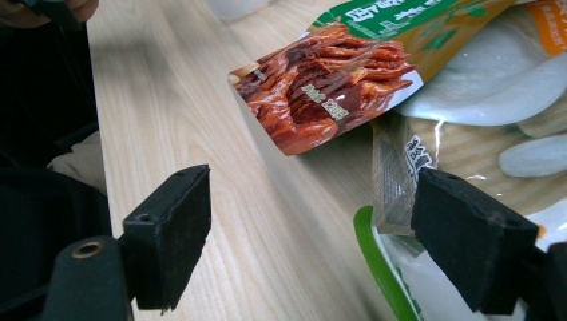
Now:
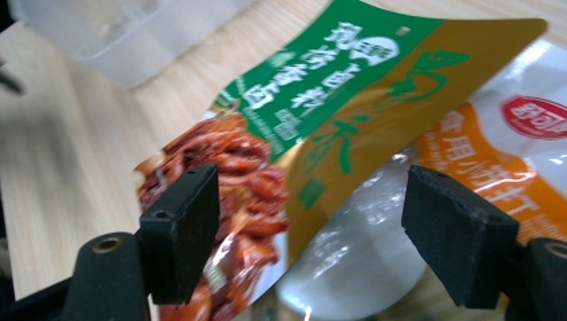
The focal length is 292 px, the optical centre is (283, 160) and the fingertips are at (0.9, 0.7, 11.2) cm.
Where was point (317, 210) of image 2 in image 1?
[449, 46]
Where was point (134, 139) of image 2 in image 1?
[228, 54]
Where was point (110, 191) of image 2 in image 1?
[202, 91]
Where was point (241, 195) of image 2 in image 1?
[354, 64]
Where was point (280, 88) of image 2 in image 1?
[380, 10]
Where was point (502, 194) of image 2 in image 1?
out of view
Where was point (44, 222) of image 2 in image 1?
[135, 111]
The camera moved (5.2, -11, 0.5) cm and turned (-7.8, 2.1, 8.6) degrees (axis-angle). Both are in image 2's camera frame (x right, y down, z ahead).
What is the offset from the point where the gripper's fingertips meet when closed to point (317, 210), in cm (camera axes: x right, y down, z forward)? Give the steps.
Match in image 1: (449, 46)
Lens distortion: small
Without the rotation = (449, 46) rotated by (7.8, -2.1, -8.6) degrees = (424, -25)
Parallax in y = -25 - 210 = -235 px
Pixels from centre = -25 - 160 = -185 px
Depth = (focal length * move down - pixels from centre * move ahead) / parallax = (292 * (-11) - (-185) * 0.5) / (-235) = (-3212 - (-92.5)) / (-235) = -3119.5 / (-235) = 13.3 cm
Right of the camera = (x - centre x) * depth / focal length = (317 - 283) * 13.3 / 292 = 1.5 cm
Down from the camera = (y - centre y) * depth / focal length = (210 - 160) * 13.3 / 292 = 2.3 cm
From the fingertips = (right, down, depth) - fingertips = (1.5, 2.3, 13.3) - (0.9, 0.7, 11.2) = (0.6, 1.6, 2.1) cm
Between the fingers? no
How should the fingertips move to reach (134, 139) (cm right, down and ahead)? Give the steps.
Match in image 1: (228, 54)
Lens distortion: small
Without the rotation = (228, 54) rotated by (7.8, -2.1, -8.6) degrees = (194, 17)
Parallax in y = 17 - 139 = -122 px
Pixels from centre = 17 - 160 = -143 px
Depth = (focal length * move down - pixels from centre * move ahead) / parallax = (292 * (-11) - (-143) * 0.5) / (-122) = (-3212 - (-71.5)) / (-122) = -3140.5 / (-122) = 25.7 cm
Right of the camera = (x - centre x) * depth / focal length = (134 - 283) * 25.7 / 292 = -13.1 cm
Down from the camera = (y - centre y) * depth / focal length = (139 - 160) * 25.7 / 292 = -1.8 cm
From the fingertips = (right, down, depth) - fingertips = (-13.1, -1.8, 25.7) - (0.9, 0.7, 11.2) = (-14.0, -2.5, 14.5) cm
Between the fingers? no
